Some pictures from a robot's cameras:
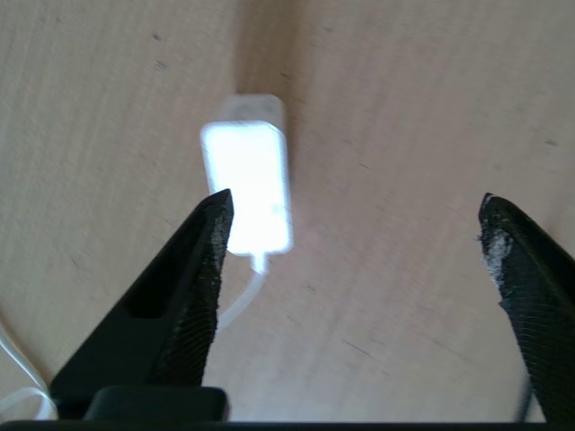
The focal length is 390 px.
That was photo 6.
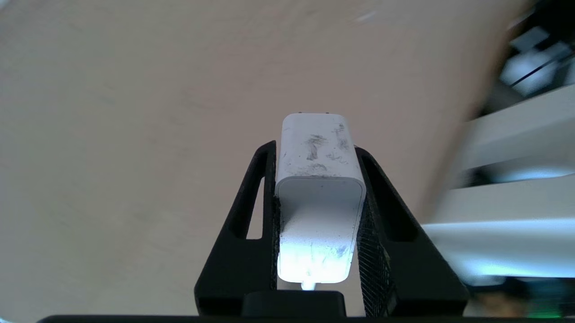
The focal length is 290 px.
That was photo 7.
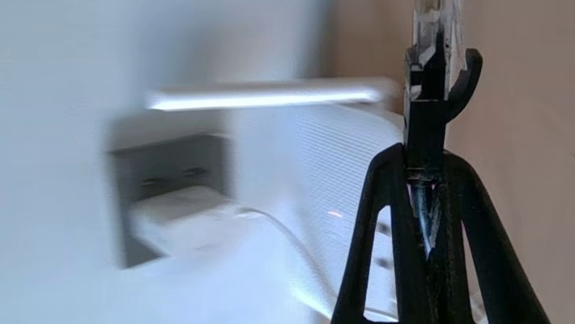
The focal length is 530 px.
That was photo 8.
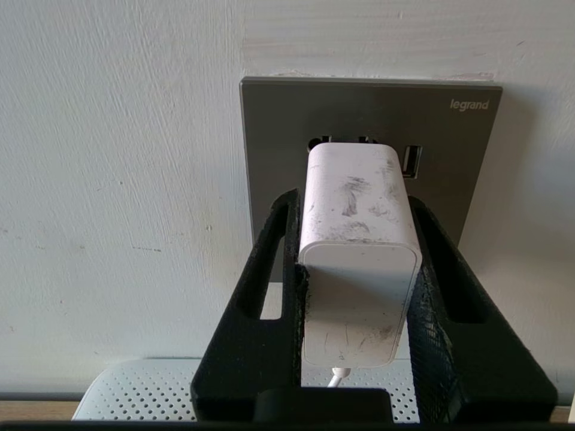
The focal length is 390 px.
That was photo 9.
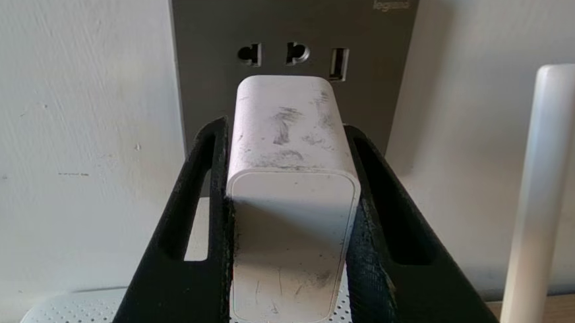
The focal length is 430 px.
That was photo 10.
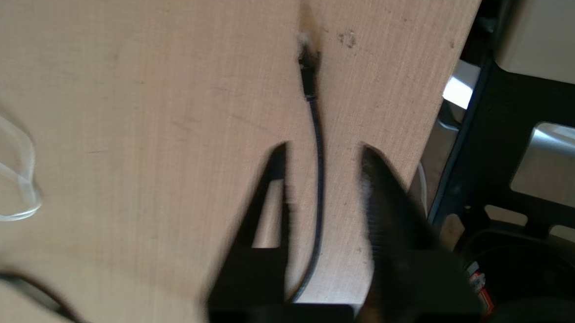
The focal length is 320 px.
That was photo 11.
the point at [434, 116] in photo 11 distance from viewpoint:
20.3cm
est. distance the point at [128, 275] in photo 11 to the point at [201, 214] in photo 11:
11.9cm
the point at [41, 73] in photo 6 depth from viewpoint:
19.2cm
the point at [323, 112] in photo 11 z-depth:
22.1cm
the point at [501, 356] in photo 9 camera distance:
6.8cm
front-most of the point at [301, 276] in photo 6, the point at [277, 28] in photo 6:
the point at [277, 28] in photo 6
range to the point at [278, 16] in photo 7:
35.5cm
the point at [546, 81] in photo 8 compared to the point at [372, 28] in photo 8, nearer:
the point at [546, 81] in photo 8
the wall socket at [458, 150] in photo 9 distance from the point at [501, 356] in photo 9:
8.8cm
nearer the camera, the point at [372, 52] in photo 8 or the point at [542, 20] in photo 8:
the point at [542, 20] in photo 8
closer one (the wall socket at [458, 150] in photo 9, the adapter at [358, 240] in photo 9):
the adapter
